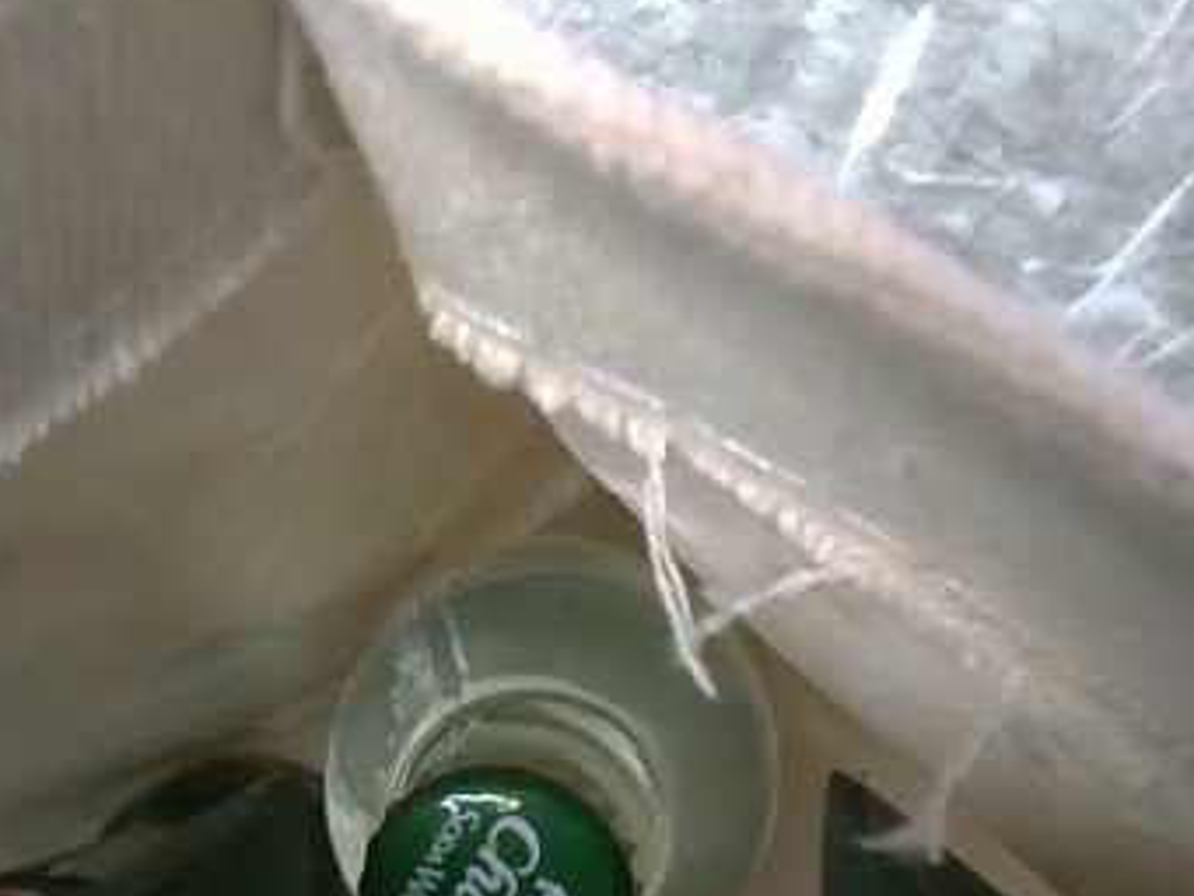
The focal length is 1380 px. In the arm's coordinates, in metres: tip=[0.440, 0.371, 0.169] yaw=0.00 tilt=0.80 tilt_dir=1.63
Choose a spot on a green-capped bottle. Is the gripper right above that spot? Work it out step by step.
Green-capped bottle: at (547, 806)
Where the gripper would land: (558, 809)
Offset right in the picture ≈ 0.001 m
Offset up in the picture ≈ 0.004 m
Picture right, in the arm's axes = (cos(yaw), sin(yaw)) = (cos(0.00), sin(0.00)) = (1.000, 0.000)
Picture up, in the arm's axes = (-sin(yaw), cos(yaw)) = (0.000, 1.000)
Move = offset right · picture right + offset up · picture up = 0.001 · (1.000, 0.000) + 0.004 · (0.000, 1.000) = (0.001, 0.004) m
Target = tip + move = (0.440, 0.371) + (0.001, 0.004) = (0.441, 0.375) m
Length of the move = √(0.001² + 0.004²) = 0.004 m
Lined up (within 0.02 m)? 0.004 < 0.02, so yes
